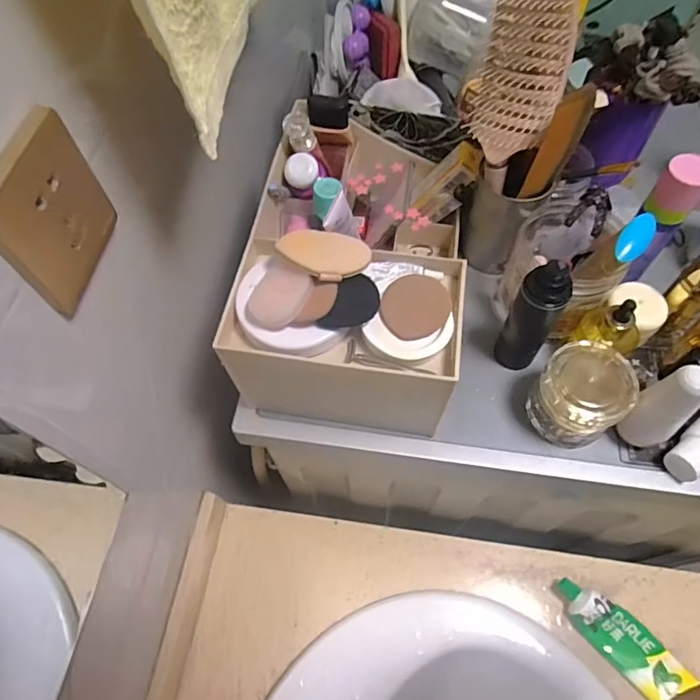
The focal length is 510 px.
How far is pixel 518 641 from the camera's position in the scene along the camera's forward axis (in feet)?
1.89

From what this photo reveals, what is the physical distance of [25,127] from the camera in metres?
0.28

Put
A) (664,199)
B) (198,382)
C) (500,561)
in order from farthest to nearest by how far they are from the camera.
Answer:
(500,561) → (198,382) → (664,199)

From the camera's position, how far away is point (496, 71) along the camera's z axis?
430mm

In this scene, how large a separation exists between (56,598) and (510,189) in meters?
0.70

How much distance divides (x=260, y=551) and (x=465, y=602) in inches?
9.94

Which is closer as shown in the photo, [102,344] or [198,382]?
[102,344]

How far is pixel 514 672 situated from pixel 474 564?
11.9 centimetres

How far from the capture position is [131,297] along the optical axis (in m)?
0.41

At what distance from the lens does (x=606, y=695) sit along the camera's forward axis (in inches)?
21.45

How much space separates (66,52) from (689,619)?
79.8 centimetres

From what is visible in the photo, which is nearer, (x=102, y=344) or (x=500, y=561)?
(x=102, y=344)

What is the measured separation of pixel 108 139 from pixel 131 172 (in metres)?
0.03

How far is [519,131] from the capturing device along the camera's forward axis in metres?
0.44

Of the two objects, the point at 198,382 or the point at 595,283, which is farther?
the point at 198,382

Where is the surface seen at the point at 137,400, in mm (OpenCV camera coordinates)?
(-181, 44, 437)

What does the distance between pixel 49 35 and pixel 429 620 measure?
632mm

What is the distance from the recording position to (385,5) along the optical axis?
62.8 centimetres

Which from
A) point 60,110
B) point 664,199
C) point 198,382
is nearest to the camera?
point 60,110

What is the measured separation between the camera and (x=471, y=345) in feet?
1.73

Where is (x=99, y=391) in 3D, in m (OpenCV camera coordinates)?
(-0.187, 0.031, 0.381)

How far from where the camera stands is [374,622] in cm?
58.9

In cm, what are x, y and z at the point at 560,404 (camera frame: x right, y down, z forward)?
(17.2, 4.4, 41.8)
